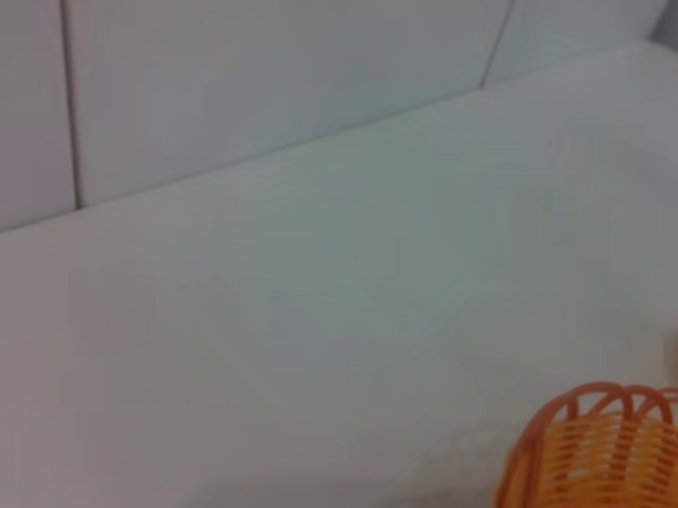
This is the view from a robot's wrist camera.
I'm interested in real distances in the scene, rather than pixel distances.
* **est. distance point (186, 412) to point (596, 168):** 15.0 inches
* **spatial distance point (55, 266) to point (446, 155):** 11.3 inches
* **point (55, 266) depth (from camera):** 13.5 inches
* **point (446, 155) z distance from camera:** 19.3 inches
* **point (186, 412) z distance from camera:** 11.5 inches
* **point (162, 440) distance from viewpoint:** 11.0 inches
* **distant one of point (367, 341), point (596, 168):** point (596, 168)
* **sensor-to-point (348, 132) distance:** 18.8 inches
